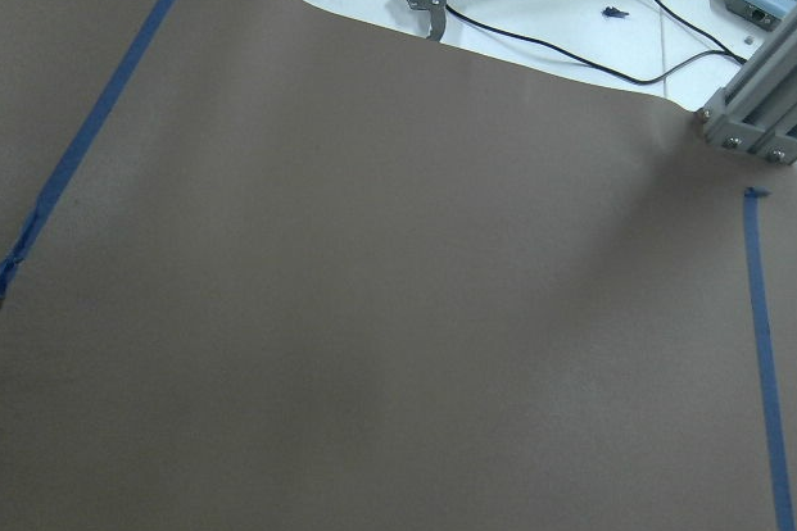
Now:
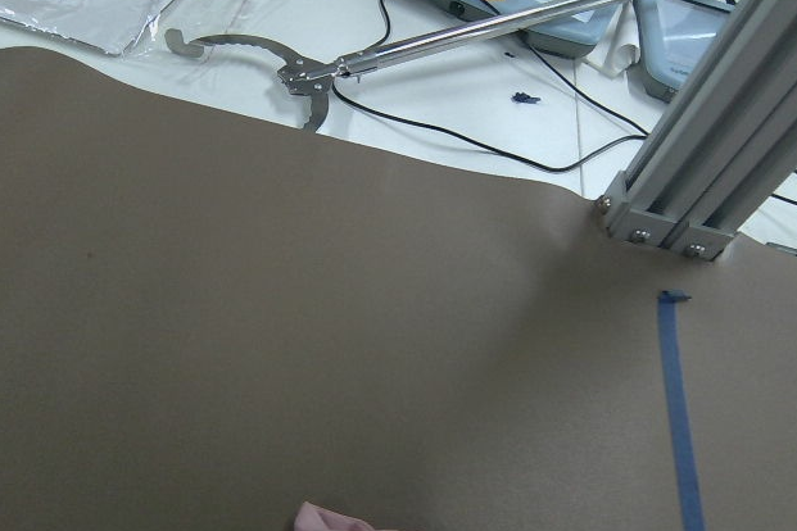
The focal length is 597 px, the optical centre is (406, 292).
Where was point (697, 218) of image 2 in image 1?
[782, 129]
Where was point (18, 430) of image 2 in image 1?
[297, 270]
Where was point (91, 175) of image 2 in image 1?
[303, 83]
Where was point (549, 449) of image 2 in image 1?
[660, 301]
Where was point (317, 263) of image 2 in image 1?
[480, 158]
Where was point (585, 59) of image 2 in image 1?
out of view
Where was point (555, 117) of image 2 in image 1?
[641, 31]
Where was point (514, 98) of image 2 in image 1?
[604, 12]
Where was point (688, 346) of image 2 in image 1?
[766, 233]
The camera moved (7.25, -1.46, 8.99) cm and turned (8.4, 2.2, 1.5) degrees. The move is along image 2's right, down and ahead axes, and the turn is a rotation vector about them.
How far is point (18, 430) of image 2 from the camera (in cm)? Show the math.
In image 1: (297, 270)
Lens distortion: small
Corrected for the turn = (297, 270) rotated by (-8.4, -2.2, -1.5) degrees = (273, 361)
Shift in x = 273 − 18 = 255 px
Pixels from centre = 273 − 406 = -133 px
Depth = (focal length × move right − pixels from centre × move ahead) / shift = (597 × 7.25 − (-133) × 8.99) / 255 = (4328.25 − (-1195.67)) / 255 = 5523.92 / 255 = 21.7 cm
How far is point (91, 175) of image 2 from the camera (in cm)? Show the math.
In image 1: (303, 83)
Lens distortion: small
Corrected for the turn = (303, 83) rotated by (-8.4, -2.2, -1.5) degrees = (280, 179)
Shift in x = 280 − 91 = 189 px
Pixels from centre = 280 − 406 = -126 px
Depth = (focal length × move right − pixels from centre × move ahead) / shift = (597 × 7.25 − (-126) × 8.99) / 189 = (4328.25 − (-1132.74)) / 189 = 5460.99 / 189 = 28.9 cm
